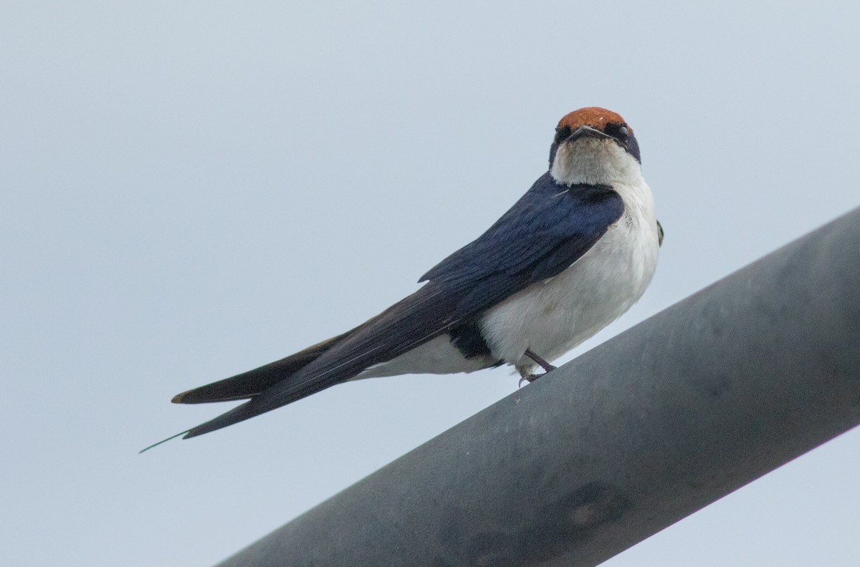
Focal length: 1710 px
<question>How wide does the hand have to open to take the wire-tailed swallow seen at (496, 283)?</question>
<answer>3.3 cm.</answer>
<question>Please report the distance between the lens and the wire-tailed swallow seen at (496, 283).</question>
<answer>39.1 cm.</answer>
